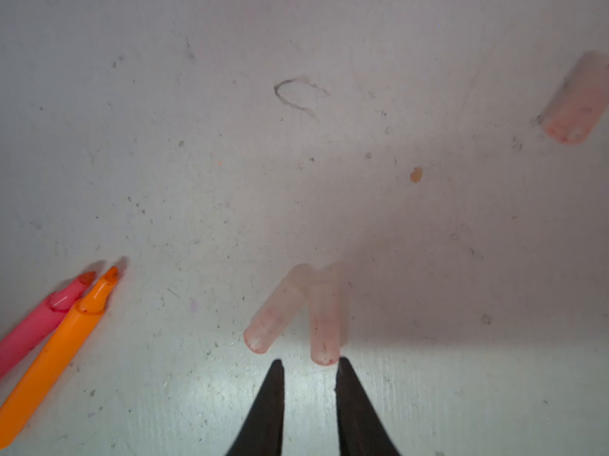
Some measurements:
Could you work out the distance between the table at x=449, y=244 and the cap at x=324, y=315, in centimeters?
7.3 centimetres

Can you tell how far the cap at x=324, y=315 is from the camera, in centimeters?
13.7 centimetres

what is distance of the table at x=449, y=244 to the camera
Measure in centimeters.
13.1 centimetres

How far away does the point at x=280, y=66 sit from the point where this was shot, in centimeters?
14.2 centimetres

How far away does the point at x=241, y=124 sit from the point where this was shot, in centimeters?
14.4 centimetres

